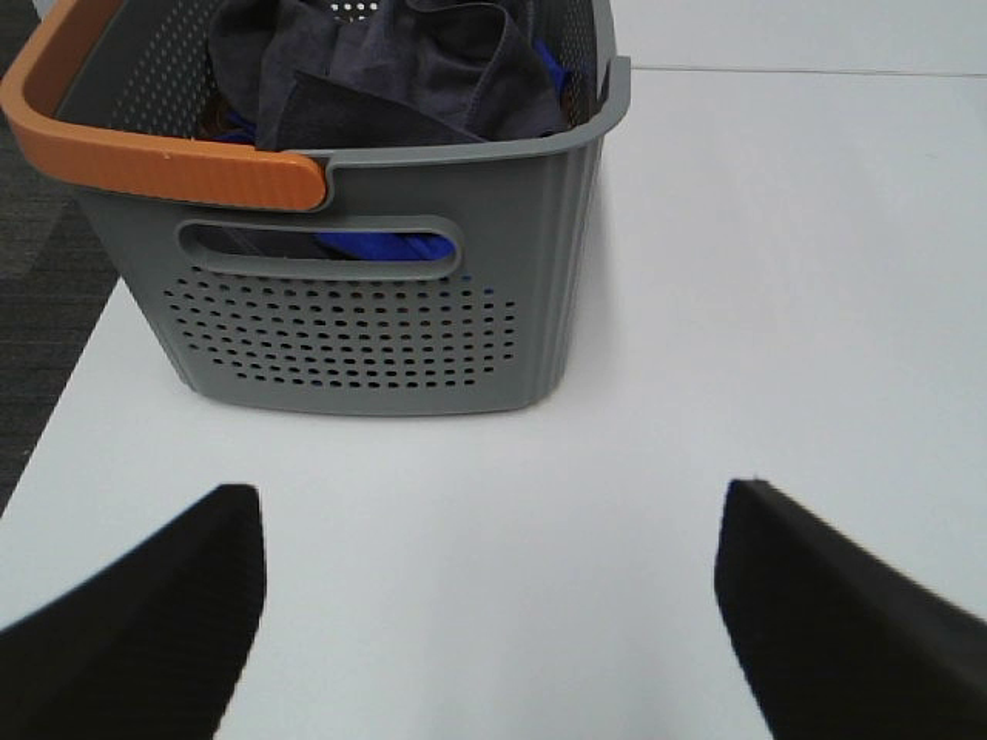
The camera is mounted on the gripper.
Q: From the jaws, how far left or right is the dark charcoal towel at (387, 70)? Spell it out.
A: left by six centimetres
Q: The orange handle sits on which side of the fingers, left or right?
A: left
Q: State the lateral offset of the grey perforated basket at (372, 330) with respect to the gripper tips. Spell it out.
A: left by five centimetres
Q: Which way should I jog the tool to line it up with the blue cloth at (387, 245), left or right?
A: left
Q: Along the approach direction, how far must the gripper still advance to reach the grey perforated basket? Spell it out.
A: twenty-five centimetres
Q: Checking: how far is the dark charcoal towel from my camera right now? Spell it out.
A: fifty centimetres
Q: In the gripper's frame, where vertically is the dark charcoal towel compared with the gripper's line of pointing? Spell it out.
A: up by six centimetres
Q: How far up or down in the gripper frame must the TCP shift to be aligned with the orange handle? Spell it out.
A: up by three centimetres
